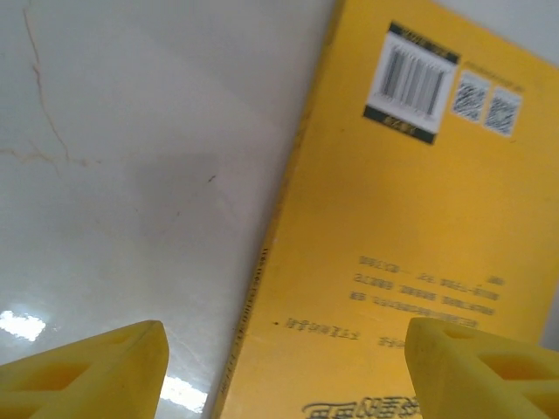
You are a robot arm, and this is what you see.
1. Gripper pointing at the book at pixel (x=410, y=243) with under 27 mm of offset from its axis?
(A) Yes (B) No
(B)
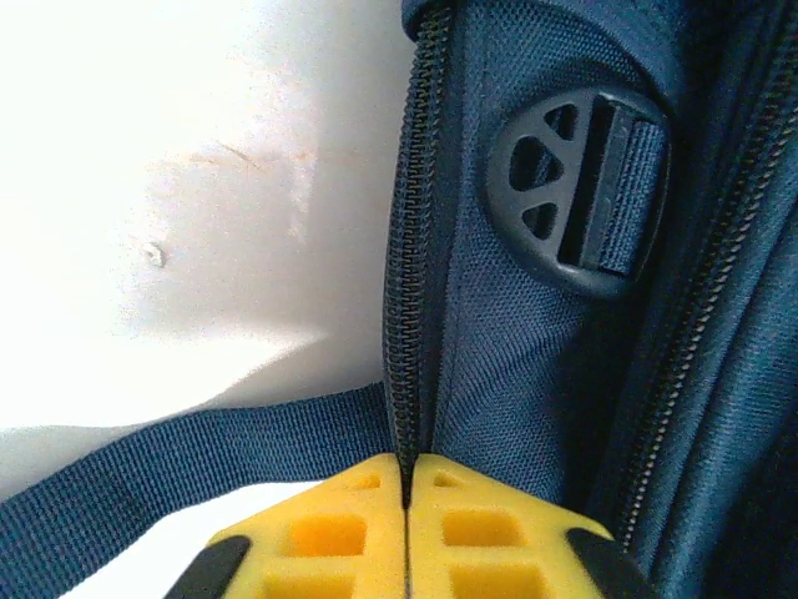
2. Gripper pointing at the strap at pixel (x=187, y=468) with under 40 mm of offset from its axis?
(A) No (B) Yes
(A)
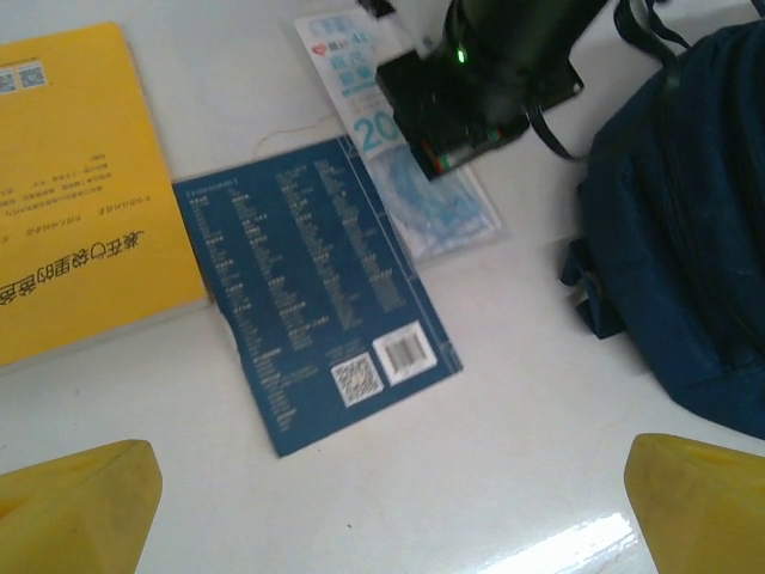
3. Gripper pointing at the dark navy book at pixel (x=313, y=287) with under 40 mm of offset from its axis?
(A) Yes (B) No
(B)
